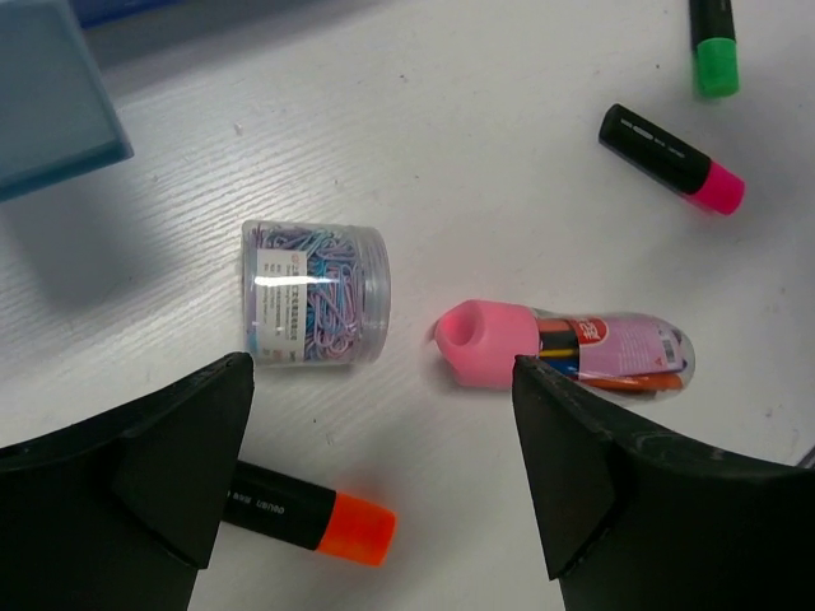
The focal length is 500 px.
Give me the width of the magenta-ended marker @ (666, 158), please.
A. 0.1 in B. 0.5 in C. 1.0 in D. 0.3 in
C. 1.0 in
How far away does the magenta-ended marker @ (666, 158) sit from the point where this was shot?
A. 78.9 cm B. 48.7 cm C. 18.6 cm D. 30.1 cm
D. 30.1 cm
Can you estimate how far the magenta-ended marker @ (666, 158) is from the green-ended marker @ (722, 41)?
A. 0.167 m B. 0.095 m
B. 0.095 m
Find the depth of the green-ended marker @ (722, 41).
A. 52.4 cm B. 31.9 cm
B. 31.9 cm
